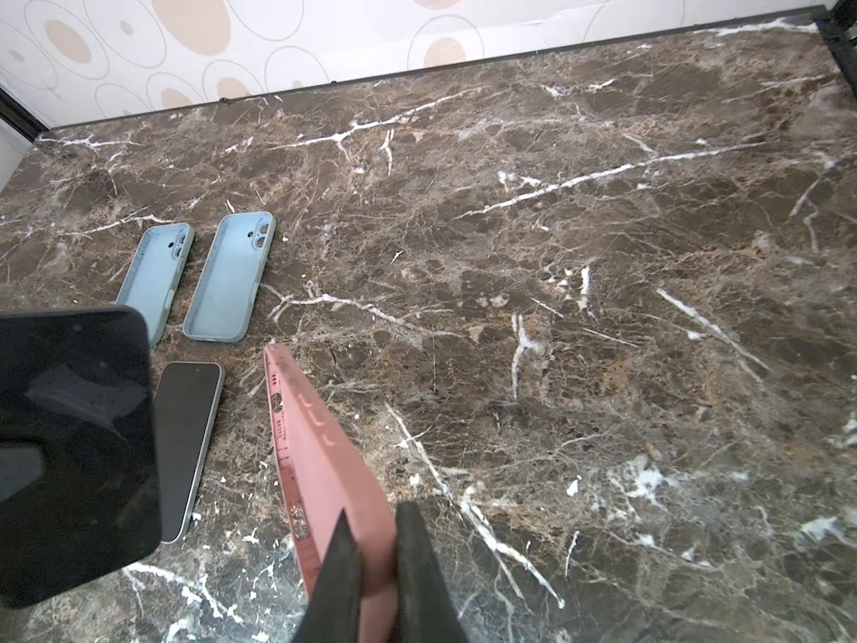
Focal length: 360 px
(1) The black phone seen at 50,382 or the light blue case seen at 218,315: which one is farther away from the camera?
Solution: The light blue case.
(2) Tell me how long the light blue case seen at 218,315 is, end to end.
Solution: Approximately 0.153 meters.
